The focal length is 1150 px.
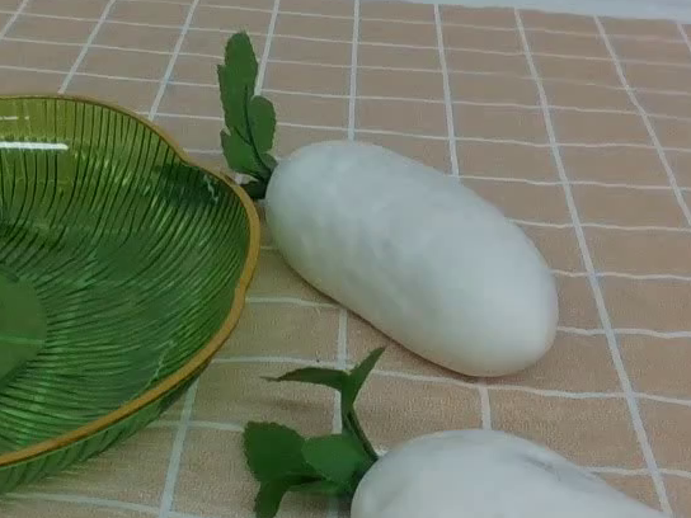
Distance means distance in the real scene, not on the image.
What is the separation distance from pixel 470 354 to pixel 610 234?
0.142m

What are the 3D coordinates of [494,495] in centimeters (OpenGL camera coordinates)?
(3.5, -5.6, -27.1)

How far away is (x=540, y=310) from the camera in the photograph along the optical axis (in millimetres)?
371

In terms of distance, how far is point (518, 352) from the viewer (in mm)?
369

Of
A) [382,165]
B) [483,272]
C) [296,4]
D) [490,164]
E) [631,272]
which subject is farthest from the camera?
[296,4]

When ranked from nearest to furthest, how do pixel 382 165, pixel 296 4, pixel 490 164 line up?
pixel 382 165 → pixel 490 164 → pixel 296 4

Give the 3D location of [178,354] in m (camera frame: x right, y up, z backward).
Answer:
(-0.052, -0.030, -0.356)

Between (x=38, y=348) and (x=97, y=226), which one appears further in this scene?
(x=97, y=226)

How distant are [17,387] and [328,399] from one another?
0.099 metres

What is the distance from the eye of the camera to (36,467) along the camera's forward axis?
0.293m

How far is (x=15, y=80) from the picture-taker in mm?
566

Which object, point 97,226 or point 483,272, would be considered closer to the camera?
point 483,272

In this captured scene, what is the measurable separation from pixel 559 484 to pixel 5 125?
0.275 metres

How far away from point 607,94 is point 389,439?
0.324 m

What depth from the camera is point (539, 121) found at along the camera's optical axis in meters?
0.586

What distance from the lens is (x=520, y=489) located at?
0.272 metres

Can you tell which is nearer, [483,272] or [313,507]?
[313,507]

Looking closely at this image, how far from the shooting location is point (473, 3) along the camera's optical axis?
0.730 metres

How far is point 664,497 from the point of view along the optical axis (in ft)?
1.148

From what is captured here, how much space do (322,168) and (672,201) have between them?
0.614 ft

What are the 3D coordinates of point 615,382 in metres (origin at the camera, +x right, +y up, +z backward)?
(0.091, -0.042, -0.398)

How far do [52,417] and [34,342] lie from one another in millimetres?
43

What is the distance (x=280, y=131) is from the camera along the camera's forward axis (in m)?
0.547
